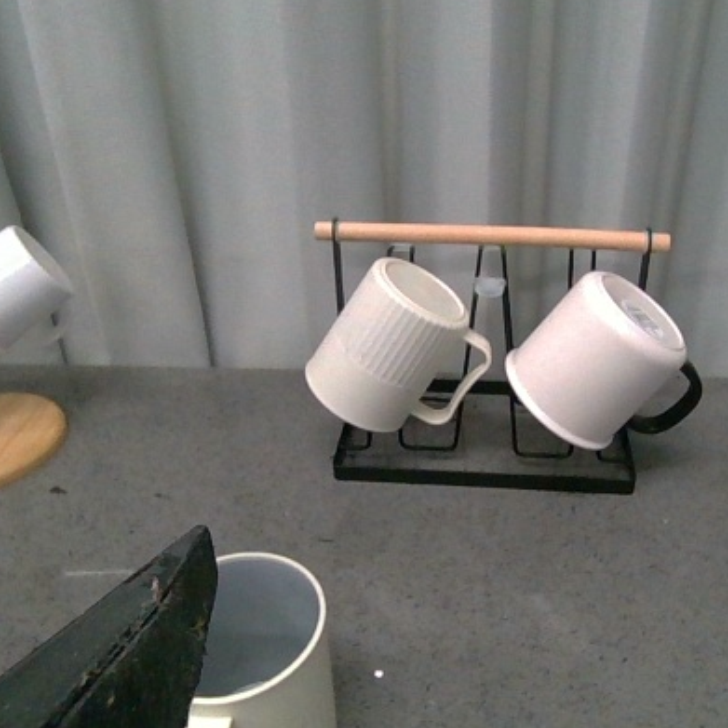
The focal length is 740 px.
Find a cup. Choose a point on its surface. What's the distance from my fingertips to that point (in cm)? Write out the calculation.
Where the fingertips would meet: pixel (500, 546), depth ≈ 10.0 cm
Cup: pixel (401, 324), depth ≈ 48.6 cm
Ahead = object depth - fingertip depth = 48.6 - 10.0 = 38.6 cm
Right of the fingertips ≈ -3.5 cm
Down from the fingertips ≈ -5.8 cm
Straight-line distance = sqrt(ahead^2 + right^2 + down^2) = sqrt(38.6^2 + (-3.5)^2 + (-5.8)^2) = 39.2 cm
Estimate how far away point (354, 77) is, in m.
0.585
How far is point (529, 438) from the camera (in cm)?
60.7
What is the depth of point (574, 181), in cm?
64.8
